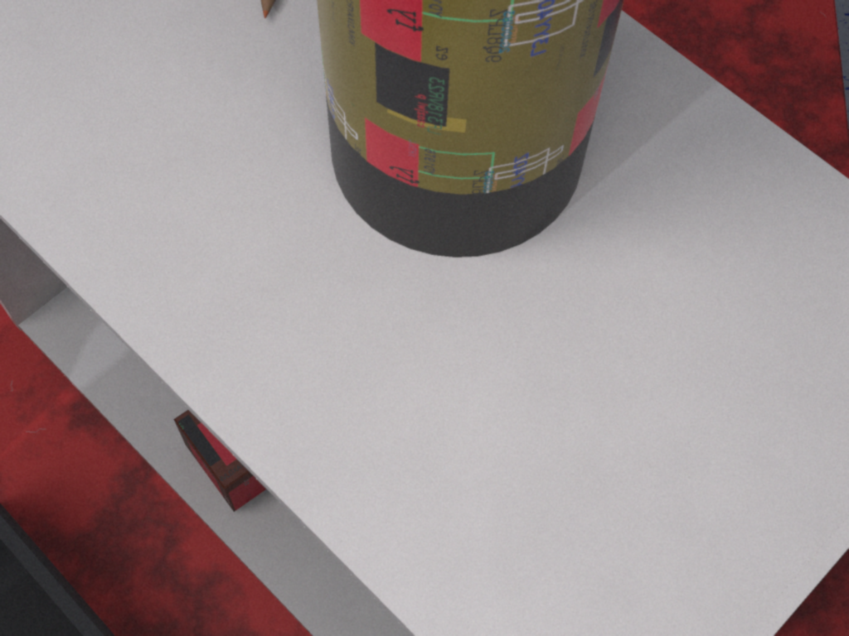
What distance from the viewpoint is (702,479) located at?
372 millimetres

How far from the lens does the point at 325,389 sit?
382mm

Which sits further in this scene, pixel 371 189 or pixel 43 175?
pixel 43 175

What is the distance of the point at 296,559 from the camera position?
589 millimetres

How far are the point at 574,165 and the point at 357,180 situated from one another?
0.229 feet

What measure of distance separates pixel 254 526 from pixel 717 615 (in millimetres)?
296

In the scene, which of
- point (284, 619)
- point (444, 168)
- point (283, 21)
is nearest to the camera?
point (444, 168)

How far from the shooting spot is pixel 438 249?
40.1 cm

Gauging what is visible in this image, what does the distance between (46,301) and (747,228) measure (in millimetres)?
391

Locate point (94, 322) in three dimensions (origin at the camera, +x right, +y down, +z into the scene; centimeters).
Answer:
(-17.5, 0.2, 64.3)

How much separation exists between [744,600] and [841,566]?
0.27 m

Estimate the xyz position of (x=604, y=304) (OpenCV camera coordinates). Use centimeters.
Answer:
(5.9, -0.4, 39.7)

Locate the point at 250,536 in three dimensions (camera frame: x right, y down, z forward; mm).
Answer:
(-85, 107, 594)

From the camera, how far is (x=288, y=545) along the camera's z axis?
59.2 cm

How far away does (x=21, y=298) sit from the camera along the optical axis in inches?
24.68

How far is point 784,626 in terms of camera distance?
1.919 ft

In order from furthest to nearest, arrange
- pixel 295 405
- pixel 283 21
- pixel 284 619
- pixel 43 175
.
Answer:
pixel 284 619 → pixel 283 21 → pixel 43 175 → pixel 295 405

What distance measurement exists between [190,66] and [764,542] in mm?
255

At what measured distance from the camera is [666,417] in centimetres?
38.0

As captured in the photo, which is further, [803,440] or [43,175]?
[43,175]

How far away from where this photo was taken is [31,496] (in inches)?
23.88

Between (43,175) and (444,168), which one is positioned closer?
(444,168)

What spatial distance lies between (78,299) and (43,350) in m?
0.03
